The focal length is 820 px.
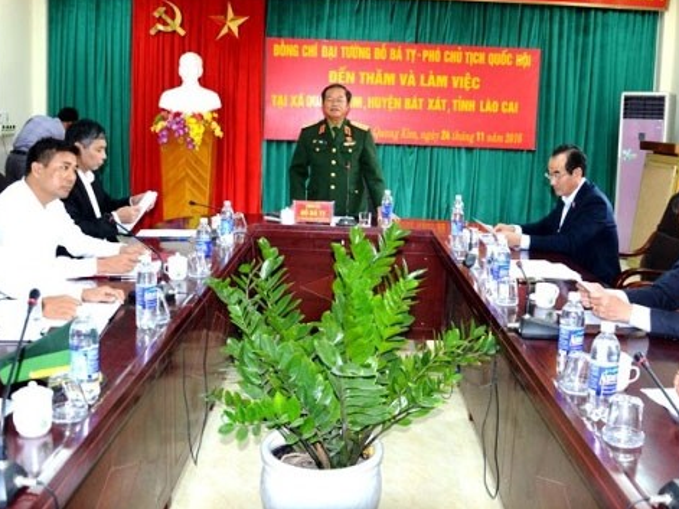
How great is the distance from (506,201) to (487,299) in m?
4.01

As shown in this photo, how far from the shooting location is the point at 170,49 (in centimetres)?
639

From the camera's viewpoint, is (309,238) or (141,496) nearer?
(141,496)

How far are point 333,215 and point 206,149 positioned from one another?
1.87 meters

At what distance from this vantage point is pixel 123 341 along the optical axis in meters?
2.05

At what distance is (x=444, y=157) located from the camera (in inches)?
257

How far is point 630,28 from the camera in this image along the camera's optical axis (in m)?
6.37

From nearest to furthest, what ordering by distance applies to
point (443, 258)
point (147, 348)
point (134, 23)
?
1. point (147, 348)
2. point (443, 258)
3. point (134, 23)

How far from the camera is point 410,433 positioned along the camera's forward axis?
10.8 feet

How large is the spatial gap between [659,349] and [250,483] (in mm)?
1416

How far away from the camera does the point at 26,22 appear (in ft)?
20.5

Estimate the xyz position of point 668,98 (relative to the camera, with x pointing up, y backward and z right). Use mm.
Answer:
(1163, -6153, 2455)

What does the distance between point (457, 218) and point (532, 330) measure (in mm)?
1828

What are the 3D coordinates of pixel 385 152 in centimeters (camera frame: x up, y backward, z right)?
(81, -651, 37)

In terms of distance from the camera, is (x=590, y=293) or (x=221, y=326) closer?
(x=590, y=293)

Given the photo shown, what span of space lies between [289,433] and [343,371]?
0.90 feet

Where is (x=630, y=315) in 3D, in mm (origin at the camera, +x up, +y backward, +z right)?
(-166, -2255, 797)

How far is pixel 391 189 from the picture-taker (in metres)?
6.54

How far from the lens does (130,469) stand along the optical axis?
1.86m

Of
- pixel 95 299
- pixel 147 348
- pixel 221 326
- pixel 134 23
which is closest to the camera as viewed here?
pixel 147 348

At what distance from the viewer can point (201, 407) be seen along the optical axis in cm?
296

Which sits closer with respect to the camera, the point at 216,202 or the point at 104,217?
the point at 104,217

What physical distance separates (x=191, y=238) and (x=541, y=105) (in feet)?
12.5
